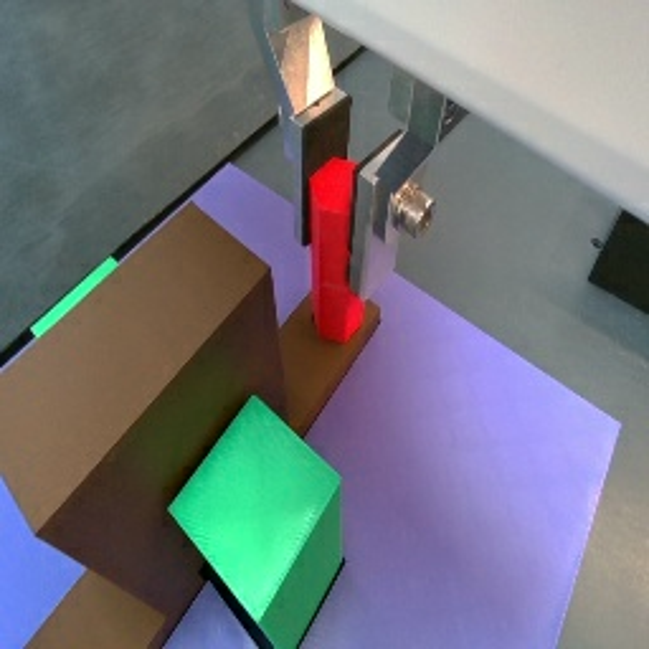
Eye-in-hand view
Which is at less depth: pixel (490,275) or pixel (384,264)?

pixel (384,264)

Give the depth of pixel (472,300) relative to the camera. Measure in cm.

That's 25.7 centimetres.

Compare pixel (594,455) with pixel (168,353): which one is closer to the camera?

Pixel (168,353), it seems.

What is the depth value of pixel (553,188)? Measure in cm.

Its depth is about 30.5 centimetres.

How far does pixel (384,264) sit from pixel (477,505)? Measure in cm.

That's roughly 7.4 centimetres.

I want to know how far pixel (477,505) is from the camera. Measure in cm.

Its depth is about 14.3 centimetres.

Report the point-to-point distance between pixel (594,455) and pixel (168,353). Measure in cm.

Roughly 15.5 centimetres.

